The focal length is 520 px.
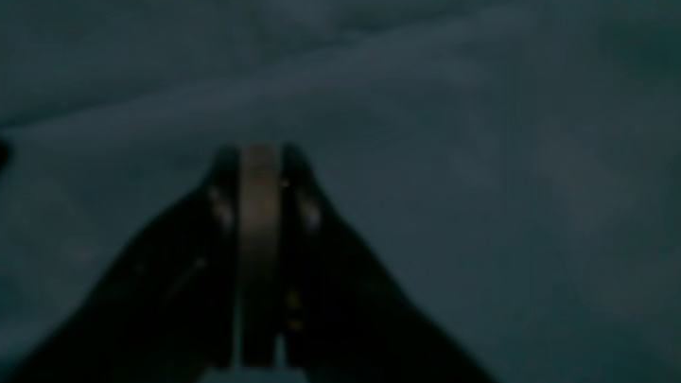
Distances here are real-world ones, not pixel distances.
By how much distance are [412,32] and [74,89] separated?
5.79 inches

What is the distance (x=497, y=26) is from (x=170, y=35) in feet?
0.400

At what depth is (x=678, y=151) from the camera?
0.535 ft

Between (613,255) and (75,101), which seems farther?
(75,101)

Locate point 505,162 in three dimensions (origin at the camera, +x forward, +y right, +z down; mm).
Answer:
(175, 51, -9)

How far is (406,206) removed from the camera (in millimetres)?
184

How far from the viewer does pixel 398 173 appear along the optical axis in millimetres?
185

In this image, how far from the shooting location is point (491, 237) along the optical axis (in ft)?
0.581

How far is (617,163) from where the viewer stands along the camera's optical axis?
0.167 meters

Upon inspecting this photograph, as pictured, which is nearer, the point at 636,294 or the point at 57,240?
the point at 636,294

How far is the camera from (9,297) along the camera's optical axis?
0.233m

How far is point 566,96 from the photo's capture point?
170 mm

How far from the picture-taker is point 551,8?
172 mm

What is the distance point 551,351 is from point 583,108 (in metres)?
0.076

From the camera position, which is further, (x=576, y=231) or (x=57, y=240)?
(x=57, y=240)

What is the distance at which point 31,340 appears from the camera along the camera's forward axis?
0.229 meters

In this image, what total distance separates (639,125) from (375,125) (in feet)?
0.252

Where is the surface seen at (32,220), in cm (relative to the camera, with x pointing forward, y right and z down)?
(22.8, -14.8, 1.4)

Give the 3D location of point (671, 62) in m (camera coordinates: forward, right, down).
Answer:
(0.164, 0.092, -0.036)

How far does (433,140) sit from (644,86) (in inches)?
2.35

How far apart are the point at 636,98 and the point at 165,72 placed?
16.3cm
